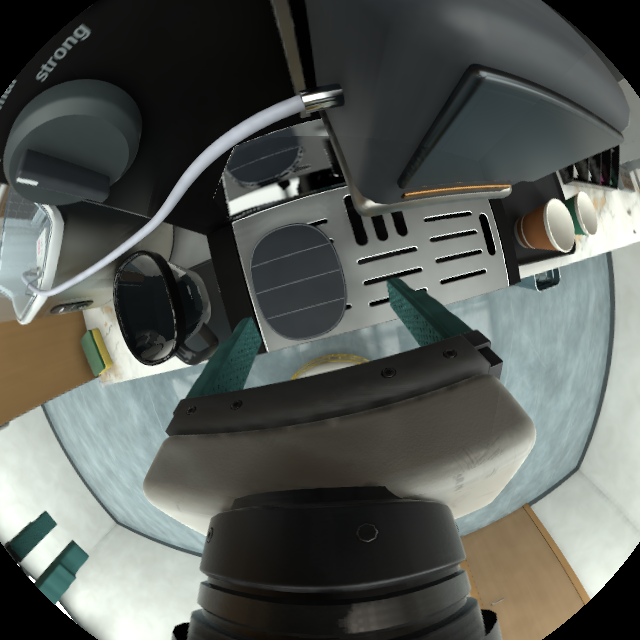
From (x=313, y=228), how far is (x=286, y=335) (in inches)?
4.72

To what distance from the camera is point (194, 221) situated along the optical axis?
0.210 meters

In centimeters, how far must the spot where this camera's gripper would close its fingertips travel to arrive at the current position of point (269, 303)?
8.8

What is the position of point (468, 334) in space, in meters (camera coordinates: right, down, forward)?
(0.061, 0.006, 0.083)

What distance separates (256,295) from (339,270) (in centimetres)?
9.4

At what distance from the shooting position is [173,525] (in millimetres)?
1721

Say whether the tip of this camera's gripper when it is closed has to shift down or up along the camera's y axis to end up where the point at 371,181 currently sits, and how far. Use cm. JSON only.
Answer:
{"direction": "up", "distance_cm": 4.3}

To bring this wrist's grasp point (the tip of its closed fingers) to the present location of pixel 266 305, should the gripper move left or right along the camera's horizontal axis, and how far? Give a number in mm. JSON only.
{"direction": "left", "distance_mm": 60}

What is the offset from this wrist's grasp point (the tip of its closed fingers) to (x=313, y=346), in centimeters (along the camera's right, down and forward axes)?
(-3.5, 14.5, 103.1)

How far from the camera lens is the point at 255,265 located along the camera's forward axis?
24.6cm

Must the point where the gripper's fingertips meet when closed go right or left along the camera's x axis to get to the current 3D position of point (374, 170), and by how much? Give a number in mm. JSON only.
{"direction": "right", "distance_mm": 17}

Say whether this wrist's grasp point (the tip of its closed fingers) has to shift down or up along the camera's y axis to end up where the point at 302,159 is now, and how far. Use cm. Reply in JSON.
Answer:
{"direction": "up", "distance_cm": 12.3}

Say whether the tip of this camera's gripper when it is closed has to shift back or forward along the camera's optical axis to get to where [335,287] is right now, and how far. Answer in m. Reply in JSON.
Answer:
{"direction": "forward", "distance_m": 0.059}

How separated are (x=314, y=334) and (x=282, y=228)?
12.1cm

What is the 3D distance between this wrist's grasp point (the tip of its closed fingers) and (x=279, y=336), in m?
0.096

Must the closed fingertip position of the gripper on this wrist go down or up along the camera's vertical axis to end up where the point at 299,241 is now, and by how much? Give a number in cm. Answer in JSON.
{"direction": "up", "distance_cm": 7.7}

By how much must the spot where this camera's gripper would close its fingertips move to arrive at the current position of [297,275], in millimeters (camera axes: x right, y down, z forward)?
(-25, -41, 60)

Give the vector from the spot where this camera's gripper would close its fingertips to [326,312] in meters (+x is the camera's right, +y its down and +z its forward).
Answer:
(0.006, -0.001, 0.064)

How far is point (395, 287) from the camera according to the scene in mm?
156

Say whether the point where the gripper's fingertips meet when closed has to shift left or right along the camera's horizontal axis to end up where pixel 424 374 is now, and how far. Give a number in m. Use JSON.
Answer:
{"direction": "right", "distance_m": 0.029}
